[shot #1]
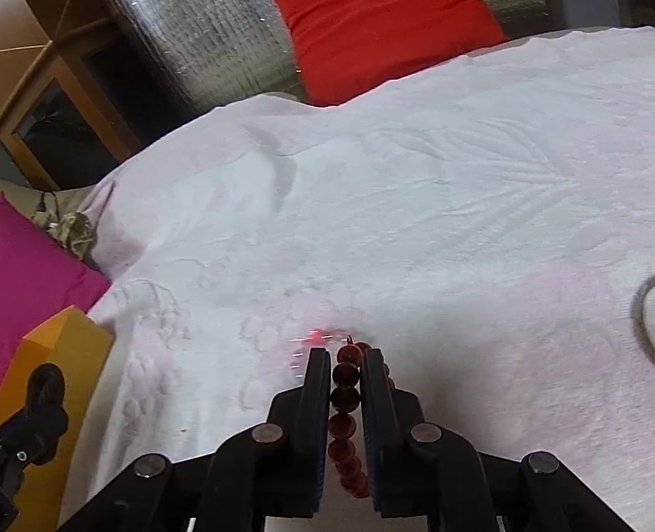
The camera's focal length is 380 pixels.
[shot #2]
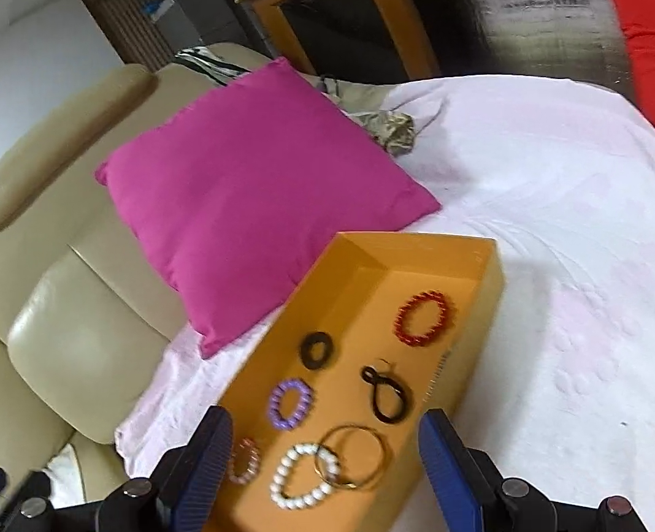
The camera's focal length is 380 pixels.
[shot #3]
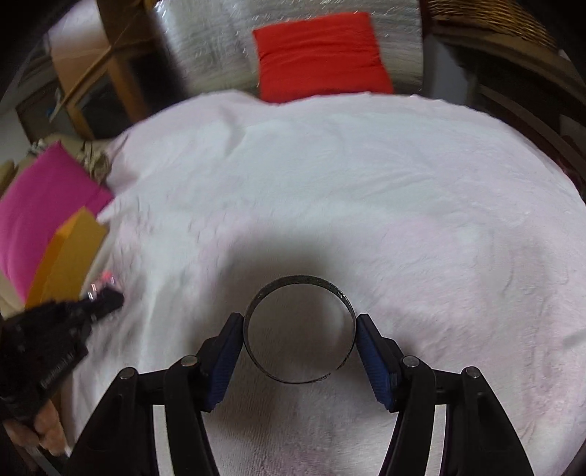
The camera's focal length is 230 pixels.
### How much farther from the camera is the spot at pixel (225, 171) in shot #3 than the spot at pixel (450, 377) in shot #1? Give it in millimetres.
93 mm

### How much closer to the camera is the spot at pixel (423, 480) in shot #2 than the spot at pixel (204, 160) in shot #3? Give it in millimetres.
62 mm

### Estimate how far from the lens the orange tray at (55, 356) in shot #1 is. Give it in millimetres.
301 mm

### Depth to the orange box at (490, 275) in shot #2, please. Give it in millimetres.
316 mm

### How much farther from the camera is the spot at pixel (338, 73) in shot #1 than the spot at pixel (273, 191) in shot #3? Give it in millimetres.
426 mm

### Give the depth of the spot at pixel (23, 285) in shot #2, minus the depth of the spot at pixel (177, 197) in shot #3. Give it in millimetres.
255 mm

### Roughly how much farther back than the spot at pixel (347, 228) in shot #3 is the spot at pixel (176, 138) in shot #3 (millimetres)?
231 mm

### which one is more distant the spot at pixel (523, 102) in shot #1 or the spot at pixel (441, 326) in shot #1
The spot at pixel (523, 102) in shot #1

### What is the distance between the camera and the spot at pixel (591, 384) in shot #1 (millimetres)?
135 mm

